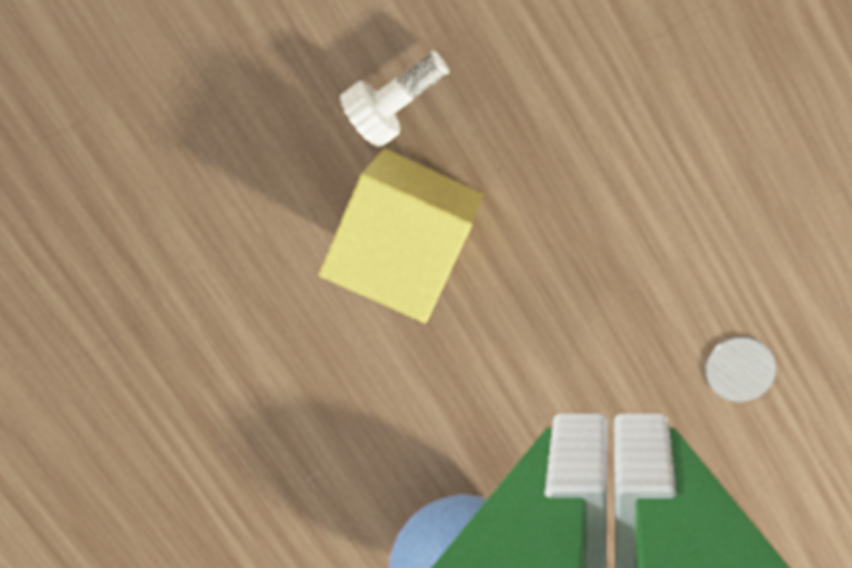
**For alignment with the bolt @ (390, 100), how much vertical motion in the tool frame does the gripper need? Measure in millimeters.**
The bolt @ (390, 100) is 21mm up.

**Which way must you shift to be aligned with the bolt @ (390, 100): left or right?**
left

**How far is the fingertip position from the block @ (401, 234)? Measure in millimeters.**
I estimate 180mm.

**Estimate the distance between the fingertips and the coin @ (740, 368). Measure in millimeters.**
Close to 219mm.

